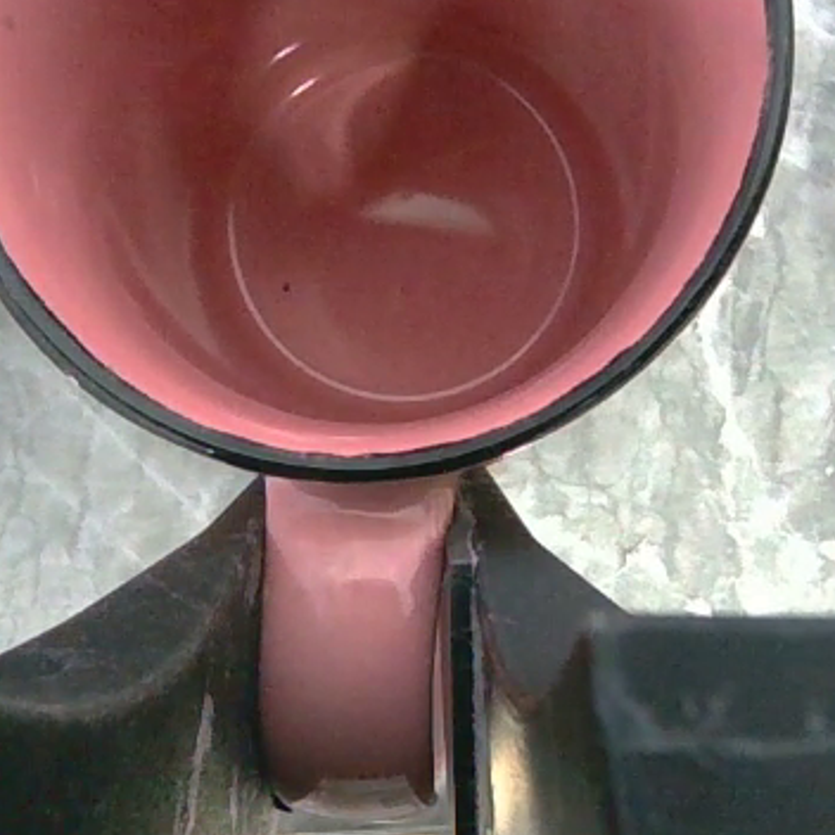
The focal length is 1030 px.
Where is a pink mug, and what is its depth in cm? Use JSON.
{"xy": [359, 36], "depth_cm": 16.1}
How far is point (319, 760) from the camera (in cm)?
10.8
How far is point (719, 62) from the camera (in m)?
0.112
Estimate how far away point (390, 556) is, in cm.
10.8
